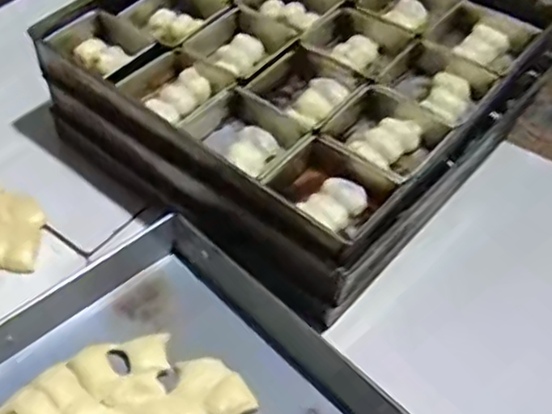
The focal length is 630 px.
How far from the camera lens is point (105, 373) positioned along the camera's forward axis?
598 mm

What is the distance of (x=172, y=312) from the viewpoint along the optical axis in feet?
2.159

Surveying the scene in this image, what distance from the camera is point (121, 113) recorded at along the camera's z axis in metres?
0.694

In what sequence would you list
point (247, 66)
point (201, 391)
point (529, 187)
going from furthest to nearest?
point (529, 187), point (247, 66), point (201, 391)

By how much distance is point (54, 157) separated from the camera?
812 millimetres

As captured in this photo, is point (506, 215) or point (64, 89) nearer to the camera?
point (64, 89)

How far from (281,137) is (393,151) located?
0.403 ft

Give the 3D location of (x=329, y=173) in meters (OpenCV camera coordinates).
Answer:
(0.054, -0.035, 0.678)

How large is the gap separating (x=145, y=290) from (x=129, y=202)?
0.137 m

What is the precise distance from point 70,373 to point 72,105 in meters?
0.329

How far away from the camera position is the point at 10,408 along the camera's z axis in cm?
55.9

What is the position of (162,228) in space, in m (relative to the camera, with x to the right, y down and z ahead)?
(-0.128, 0.024, 0.697)

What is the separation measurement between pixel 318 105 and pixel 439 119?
13.2 centimetres

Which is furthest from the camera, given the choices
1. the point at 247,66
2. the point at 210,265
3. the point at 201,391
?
the point at 247,66

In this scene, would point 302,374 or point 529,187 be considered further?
point 529,187

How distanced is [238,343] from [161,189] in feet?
0.655

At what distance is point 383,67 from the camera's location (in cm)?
79.1

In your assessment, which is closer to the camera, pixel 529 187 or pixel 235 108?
pixel 235 108

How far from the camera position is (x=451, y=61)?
2.480 ft

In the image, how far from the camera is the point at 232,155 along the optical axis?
25.94 inches

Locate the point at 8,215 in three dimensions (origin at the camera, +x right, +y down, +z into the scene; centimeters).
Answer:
(-31.8, 1.0, 71.6)

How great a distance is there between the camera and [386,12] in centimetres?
89.7

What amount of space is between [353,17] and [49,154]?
0.431m
